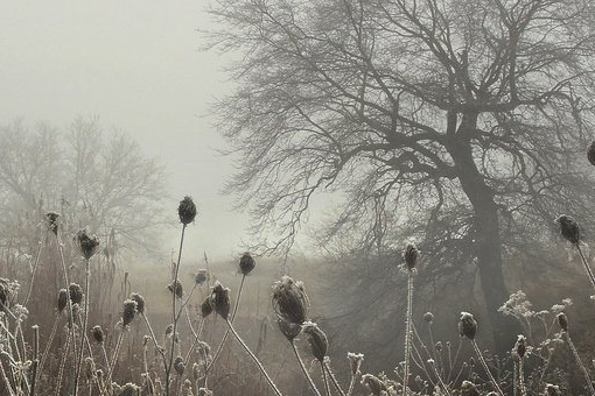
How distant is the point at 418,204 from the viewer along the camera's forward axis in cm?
1583

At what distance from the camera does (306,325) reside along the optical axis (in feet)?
5.14

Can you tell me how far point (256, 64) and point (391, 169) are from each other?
352cm

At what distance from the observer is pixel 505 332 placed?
44.1ft

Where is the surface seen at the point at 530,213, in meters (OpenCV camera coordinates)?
(4.09, 0.33, 14.97)

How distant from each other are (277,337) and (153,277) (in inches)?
553

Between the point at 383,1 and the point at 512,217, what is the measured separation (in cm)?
488

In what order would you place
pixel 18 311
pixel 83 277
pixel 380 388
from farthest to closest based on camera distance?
1. pixel 83 277
2. pixel 380 388
3. pixel 18 311

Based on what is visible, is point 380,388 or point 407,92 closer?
point 380,388

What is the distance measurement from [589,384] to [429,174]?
12.8m

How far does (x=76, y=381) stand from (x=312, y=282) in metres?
19.6

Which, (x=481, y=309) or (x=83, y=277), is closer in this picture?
(x=83, y=277)

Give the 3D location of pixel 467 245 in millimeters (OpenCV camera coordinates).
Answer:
(2995, 884, 14831)

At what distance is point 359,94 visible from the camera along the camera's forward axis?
16.0m

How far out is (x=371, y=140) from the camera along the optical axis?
1603cm

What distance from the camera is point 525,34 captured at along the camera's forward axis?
16.5 m

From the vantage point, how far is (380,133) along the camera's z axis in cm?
1580

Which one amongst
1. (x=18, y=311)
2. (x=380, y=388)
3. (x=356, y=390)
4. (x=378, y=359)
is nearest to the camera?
(x=18, y=311)

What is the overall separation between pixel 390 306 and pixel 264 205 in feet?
10.3

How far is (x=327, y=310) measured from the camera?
17.1 m

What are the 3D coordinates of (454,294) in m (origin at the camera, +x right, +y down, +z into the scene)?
(3.00, 1.89, 15.88)

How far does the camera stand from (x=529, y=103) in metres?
15.6

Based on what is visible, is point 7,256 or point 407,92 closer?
point 7,256
